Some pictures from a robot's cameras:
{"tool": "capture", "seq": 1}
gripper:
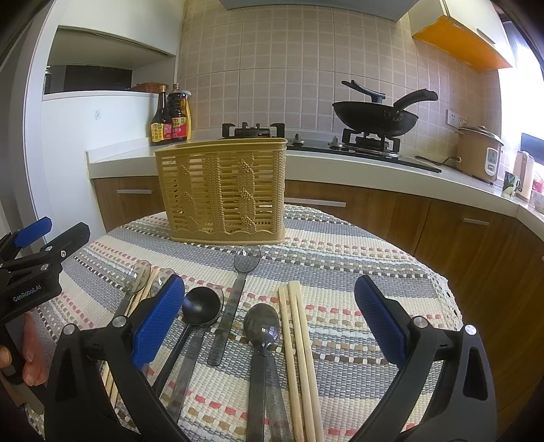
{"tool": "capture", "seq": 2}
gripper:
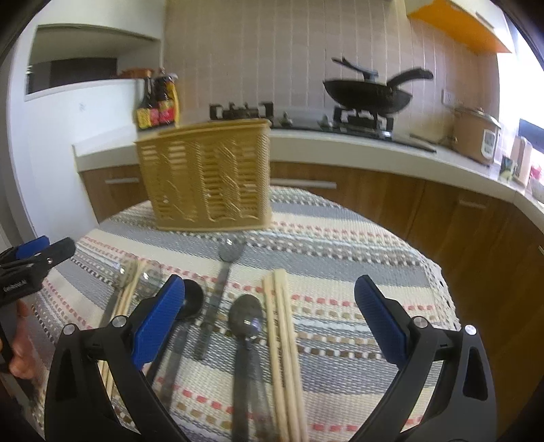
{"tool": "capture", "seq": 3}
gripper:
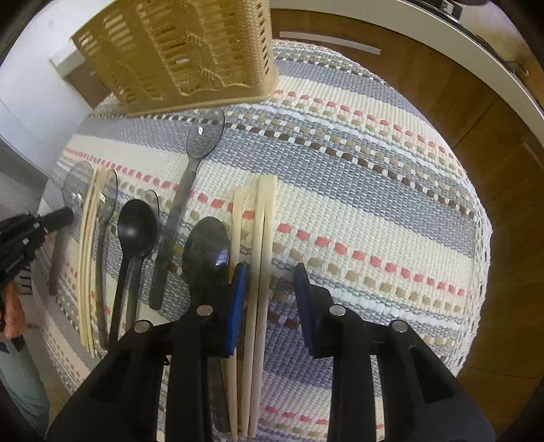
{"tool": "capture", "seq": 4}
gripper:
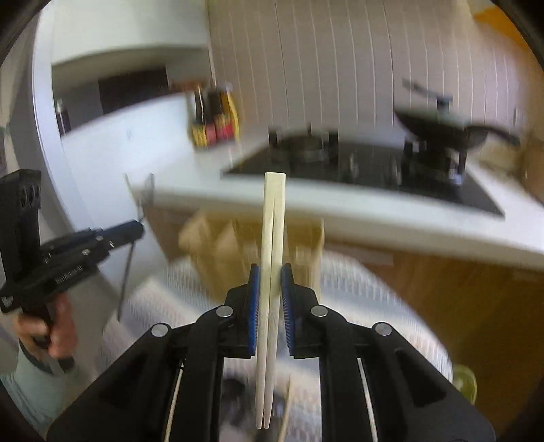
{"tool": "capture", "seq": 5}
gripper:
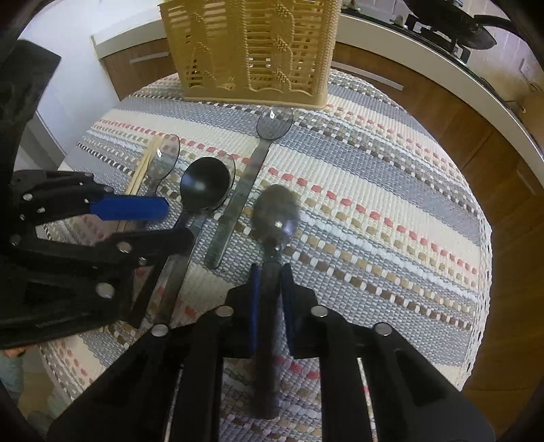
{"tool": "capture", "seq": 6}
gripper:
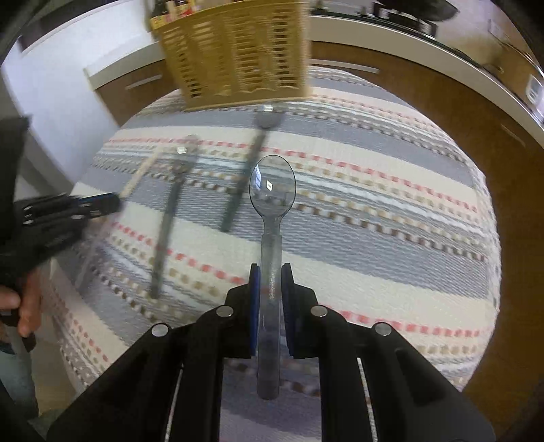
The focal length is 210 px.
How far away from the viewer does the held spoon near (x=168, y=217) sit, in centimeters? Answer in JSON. {"result_cm": 17.7}
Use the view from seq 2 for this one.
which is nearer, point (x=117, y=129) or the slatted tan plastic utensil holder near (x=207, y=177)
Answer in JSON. {"result": "slatted tan plastic utensil holder near (x=207, y=177)"}
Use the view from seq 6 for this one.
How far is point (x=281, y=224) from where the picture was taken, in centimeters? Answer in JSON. {"result_cm": 16.0}
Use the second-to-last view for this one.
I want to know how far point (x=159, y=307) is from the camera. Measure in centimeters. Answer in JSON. {"result_cm": 12.4}
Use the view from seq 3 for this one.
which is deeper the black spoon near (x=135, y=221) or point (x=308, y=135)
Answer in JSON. {"result": "point (x=308, y=135)"}
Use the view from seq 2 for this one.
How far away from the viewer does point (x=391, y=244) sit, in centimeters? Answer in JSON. {"result_cm": 26.0}
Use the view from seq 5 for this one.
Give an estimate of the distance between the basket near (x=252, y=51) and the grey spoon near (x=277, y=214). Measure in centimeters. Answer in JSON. {"result_cm": 16.5}
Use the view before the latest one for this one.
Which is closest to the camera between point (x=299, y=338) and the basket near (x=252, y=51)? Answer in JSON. {"result": "point (x=299, y=338)"}
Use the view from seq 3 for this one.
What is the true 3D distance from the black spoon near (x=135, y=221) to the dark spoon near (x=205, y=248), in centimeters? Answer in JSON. {"result_cm": 5.9}
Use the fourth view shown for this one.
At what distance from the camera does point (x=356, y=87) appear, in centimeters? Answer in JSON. {"result_cm": 65.3}
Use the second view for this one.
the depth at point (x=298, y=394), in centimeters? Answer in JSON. {"result_cm": 11.9}
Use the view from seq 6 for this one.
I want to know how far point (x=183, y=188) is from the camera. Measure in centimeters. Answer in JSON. {"result_cm": 19.2}
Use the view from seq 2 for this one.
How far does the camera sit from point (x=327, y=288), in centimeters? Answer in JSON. {"result_cm": 21.0}
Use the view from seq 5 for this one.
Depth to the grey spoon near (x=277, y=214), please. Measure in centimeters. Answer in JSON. {"result_cm": 14.6}
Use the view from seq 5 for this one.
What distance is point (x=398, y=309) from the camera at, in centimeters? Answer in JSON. {"result_cm": 12.1}
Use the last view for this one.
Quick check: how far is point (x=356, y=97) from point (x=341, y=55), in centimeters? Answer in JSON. {"result_cm": 13.6}
